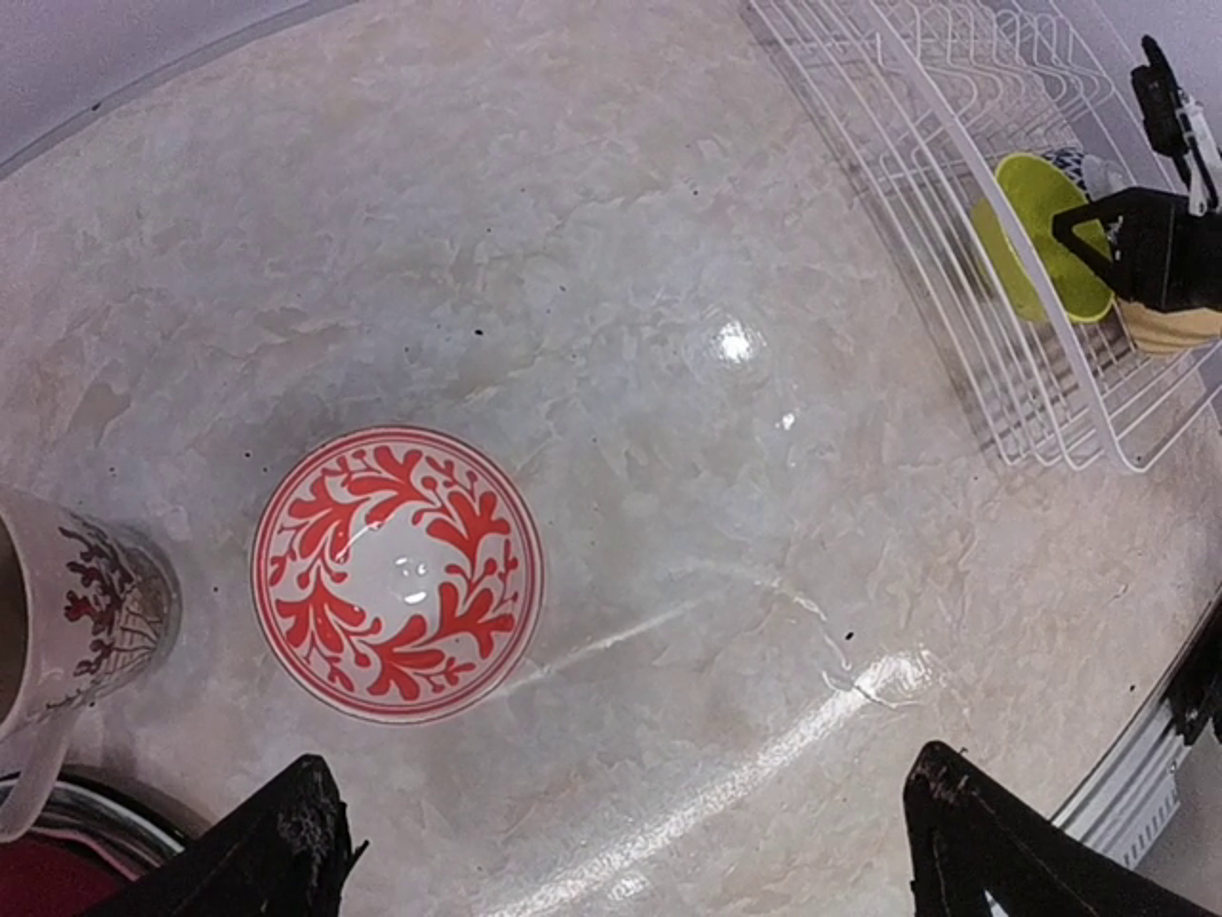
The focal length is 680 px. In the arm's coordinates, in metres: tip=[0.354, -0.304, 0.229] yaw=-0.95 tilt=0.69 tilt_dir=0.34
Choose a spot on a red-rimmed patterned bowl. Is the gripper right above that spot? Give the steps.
Red-rimmed patterned bowl: at (396, 564)
Spot straight below the gripper: (516, 662)
Error right in the picture ≈ -0.055 m
Error up in the picture ≈ 0.045 m
Picture right, in the arm's axes = (cos(yaw), sin(yaw)) = (cos(-0.95), sin(-0.95)) = (0.582, -0.813)
Picture up, in the arm's axes = (-sin(yaw), cos(yaw)) = (0.813, 0.582)
Move = error right × picture right + error up × picture up = -0.055 × (0.582, -0.813) + 0.045 × (0.813, 0.582) = (0.005, 0.071) m
Target = tip + move = (0.354, -0.304) + (0.005, 0.071) = (0.359, -0.233) m
Distance to move = √(0.005² + 0.071²) = 0.071 m
Lined up (within 0.02 m)? 0.071 ≥ 0.02, so no
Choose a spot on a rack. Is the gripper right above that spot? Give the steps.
Rack: at (923, 90)
Spot straight below the gripper: (516, 662)
Error right in the picture ≈ 0.189 m
Error up in the picture ≈ 0.269 m
Picture right, in the arm's axes = (cos(yaw), sin(yaw)) = (cos(-0.95), sin(-0.95)) = (0.582, -0.813)
Picture up, in the arm's axes = (-sin(yaw), cos(yaw)) = (0.813, 0.582)
Move = error right × picture right + error up × picture up = 0.189 × (0.582, -0.813) + 0.269 × (0.813, 0.582) = (0.329, 0.003) m
Target = tip + move = (0.354, -0.304) + (0.329, 0.003) = (0.683, -0.301) m
Distance to move = √(0.329² + 0.003²) = 0.329 m
Lined up (within 0.02 m)? 0.329 ≥ 0.02, so no
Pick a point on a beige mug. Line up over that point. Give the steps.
Beige mug: at (86, 587)
Spot straight below the gripper: (516, 662)
Error right in the picture ≈ -0.158 m
Error up in the picture ≈ 0.028 m
Picture right, in the arm's axes = (cos(yaw), sin(yaw)) = (cos(-0.95), sin(-0.95)) = (0.582, -0.813)
Picture up, in the arm's axes = (-sin(yaw), cos(yaw)) = (0.813, 0.582)
Move = error right × picture right + error up × picture up = -0.158 × (0.582, -0.813) + 0.028 × (0.813, 0.582) = (-0.069, 0.145) m
Target = tip + move = (0.354, -0.304) + (-0.069, 0.145) = (0.285, -0.159) m
Distance to move = √((-0.069)² + 0.145²) = 0.161 m
Already lined up (within 0.02 m)? 0.161 ≥ 0.02, so no
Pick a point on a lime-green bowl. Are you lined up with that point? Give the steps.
Lime-green bowl: at (1037, 190)
Spot straight below the gripper: (516, 662)
Error right in the picture ≈ 0.305 m
Error up in the picture ≈ 0.258 m
Picture right, in the arm's axes = (cos(yaw), sin(yaw)) = (cos(-0.95), sin(-0.95)) = (0.582, -0.813)
Picture up, in the arm's axes = (-sin(yaw), cos(yaw)) = (0.813, 0.582)
Move = error right × picture right + error up × picture up = 0.305 × (0.582, -0.813) + 0.258 × (0.813, 0.582) = (0.387, -0.098) m
Target = tip + move = (0.354, -0.304) + (0.387, -0.098) = (0.741, -0.402) m
Distance to move = √(0.387² + (-0.098)²) = 0.399 m
Lined up (within 0.02 m)? 0.399 ≥ 0.02, so no
